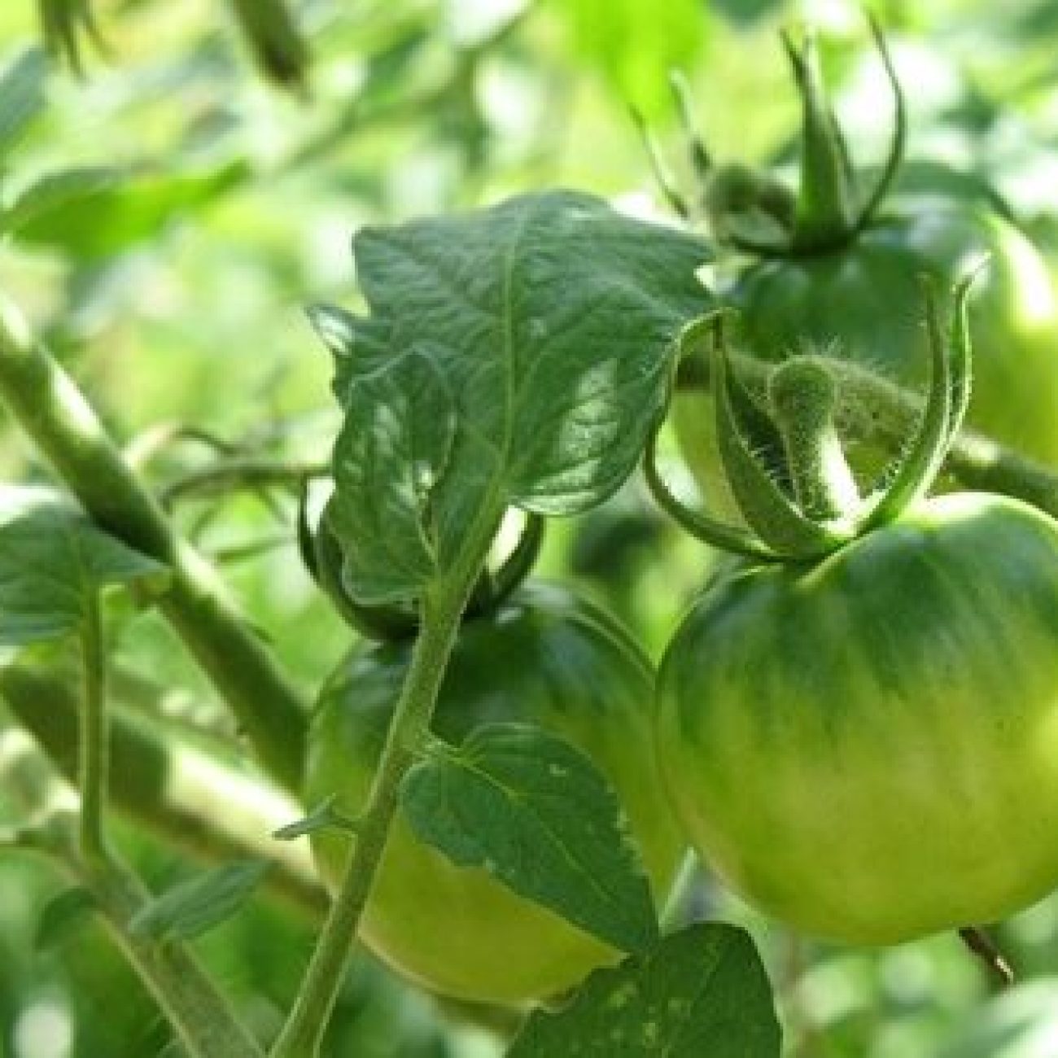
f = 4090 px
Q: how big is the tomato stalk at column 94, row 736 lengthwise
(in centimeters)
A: 4.1 cm
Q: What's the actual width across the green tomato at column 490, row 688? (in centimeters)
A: 6.2 cm
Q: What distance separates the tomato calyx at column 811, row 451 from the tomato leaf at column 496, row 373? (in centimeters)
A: 4.9 cm
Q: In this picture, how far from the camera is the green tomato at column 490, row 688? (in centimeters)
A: 60.3 cm
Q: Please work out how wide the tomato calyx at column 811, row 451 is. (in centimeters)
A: 4.6 cm
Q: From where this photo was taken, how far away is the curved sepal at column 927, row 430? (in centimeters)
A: 55.1 cm
